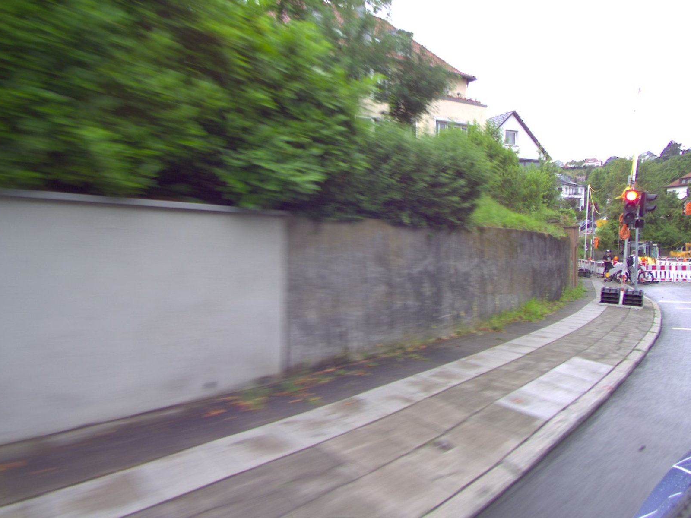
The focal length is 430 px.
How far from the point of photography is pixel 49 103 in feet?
9.36

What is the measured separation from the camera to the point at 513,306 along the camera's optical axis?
29.4 ft

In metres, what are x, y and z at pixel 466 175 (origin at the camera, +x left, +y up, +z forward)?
(-1.90, 1.25, 6.72)

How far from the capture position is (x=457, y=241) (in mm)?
7228

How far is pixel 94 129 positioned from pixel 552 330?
748 centimetres

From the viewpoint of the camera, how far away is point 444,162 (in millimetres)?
6106

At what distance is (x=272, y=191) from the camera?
3.98m

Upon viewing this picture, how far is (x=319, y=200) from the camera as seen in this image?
198 inches

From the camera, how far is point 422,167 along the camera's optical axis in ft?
19.4

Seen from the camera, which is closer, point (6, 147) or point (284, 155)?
point (6, 147)

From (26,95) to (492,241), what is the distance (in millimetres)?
7378

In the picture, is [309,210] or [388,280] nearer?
[309,210]

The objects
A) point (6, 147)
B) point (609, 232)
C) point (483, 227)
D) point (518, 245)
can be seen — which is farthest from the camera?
point (609, 232)

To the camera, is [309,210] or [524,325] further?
[524,325]

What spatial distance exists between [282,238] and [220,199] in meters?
0.76

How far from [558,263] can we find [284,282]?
10063mm

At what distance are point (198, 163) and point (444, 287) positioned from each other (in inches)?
164

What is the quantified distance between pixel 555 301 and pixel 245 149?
10.3m

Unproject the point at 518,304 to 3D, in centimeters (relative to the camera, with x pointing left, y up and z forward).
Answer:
(-369, -93, 919)

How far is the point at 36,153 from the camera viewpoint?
288 cm

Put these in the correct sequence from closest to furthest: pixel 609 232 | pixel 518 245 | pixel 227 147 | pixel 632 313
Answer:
pixel 227 147, pixel 518 245, pixel 632 313, pixel 609 232

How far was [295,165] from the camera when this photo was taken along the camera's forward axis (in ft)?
14.6

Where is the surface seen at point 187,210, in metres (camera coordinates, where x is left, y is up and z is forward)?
(1.37, 0.40, 3.70)
